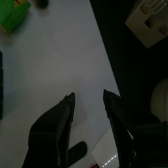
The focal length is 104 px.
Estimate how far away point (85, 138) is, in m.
0.187
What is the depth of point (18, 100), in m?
0.175
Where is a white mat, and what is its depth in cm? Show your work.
Pixel: (59, 59)
Edges: (3, 84), (116, 84)
Size in pixels = 116 - 3 = 113 px
Physical size: about 21.0 cm
Depth = focal length * physical size / size in pixels = 104 * 21.0 / 113 = 19.3 cm
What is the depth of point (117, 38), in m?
0.234
